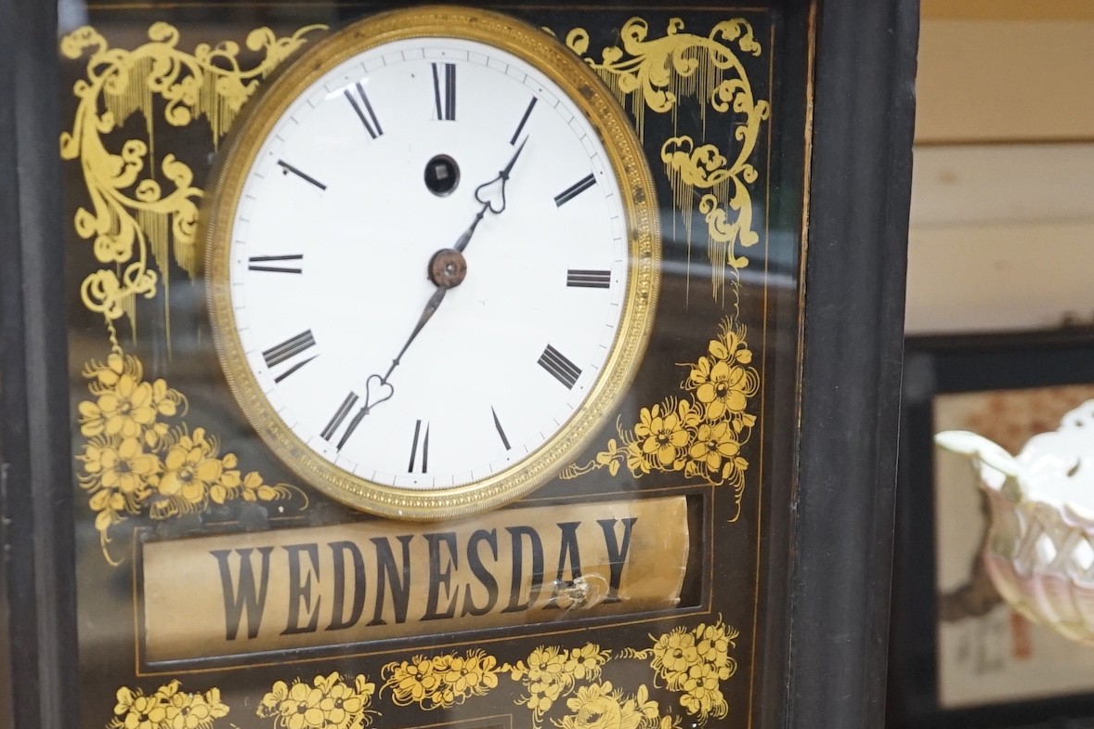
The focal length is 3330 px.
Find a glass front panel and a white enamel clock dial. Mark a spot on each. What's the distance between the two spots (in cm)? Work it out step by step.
Glass front panel: pixel (421, 523), depth ≈ 100.7 cm
White enamel clock dial: pixel (431, 260), depth ≈ 98.2 cm
Gap across the image ≈ 7.6 cm
Depth gap = 100.7 − 98.2 = 2.5 cm
Straight-line distance = √(gap across the image² + depth gap²) = √(7.6² + 2.5²) = 8.0 cm
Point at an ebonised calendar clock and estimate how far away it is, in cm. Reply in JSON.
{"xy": [379, 713], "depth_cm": 101.9}
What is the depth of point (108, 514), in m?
0.961
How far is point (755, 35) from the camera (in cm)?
101.9
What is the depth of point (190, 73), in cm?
94.2
